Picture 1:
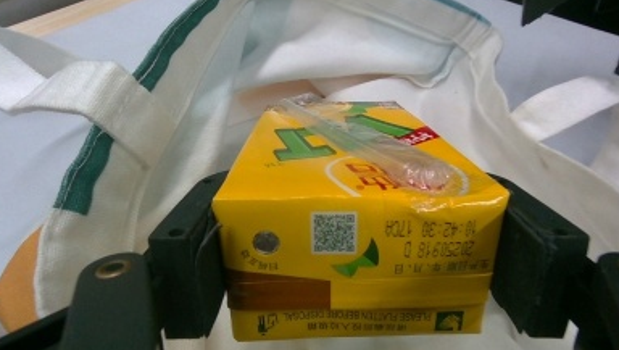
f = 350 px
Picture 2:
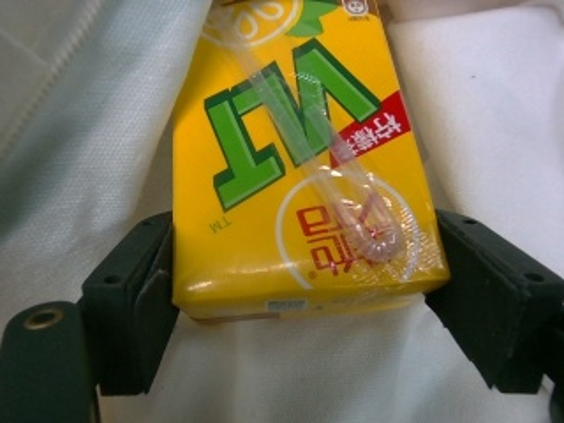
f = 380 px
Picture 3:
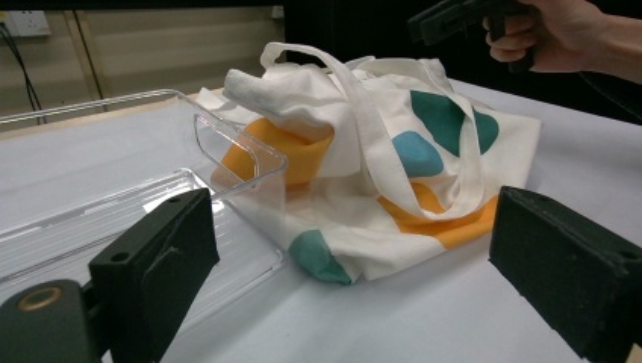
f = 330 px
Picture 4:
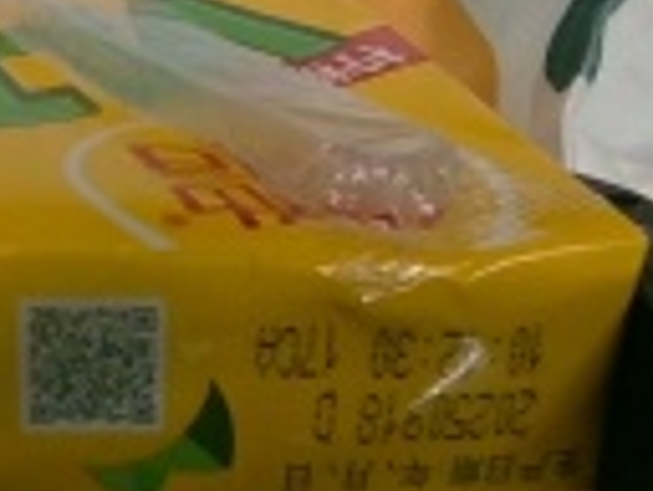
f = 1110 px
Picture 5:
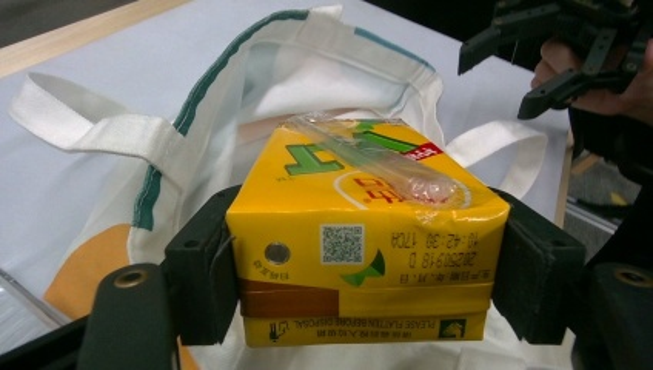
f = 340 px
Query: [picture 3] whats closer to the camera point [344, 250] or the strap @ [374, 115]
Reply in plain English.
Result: point [344, 250]
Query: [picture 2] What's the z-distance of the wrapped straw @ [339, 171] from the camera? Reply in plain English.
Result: 84 mm or so.
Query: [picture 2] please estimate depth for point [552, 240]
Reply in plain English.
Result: Roughly 123 mm from the viewpoint.
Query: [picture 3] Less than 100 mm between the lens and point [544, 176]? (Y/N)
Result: N
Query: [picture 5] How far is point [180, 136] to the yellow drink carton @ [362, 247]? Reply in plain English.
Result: roughly 140 mm
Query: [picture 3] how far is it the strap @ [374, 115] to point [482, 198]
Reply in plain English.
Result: Somewhere around 114 mm.
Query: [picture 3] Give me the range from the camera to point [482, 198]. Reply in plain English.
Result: It's about 256 mm away.
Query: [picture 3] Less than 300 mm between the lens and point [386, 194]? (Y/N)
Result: Y
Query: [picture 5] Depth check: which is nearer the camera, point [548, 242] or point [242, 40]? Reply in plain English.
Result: Pretty sure it's point [548, 242].
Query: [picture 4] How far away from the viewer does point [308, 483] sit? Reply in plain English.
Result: Its depth is about 76 mm.
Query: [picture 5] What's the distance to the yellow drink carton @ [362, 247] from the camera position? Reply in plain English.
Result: I'd estimate 69 mm.
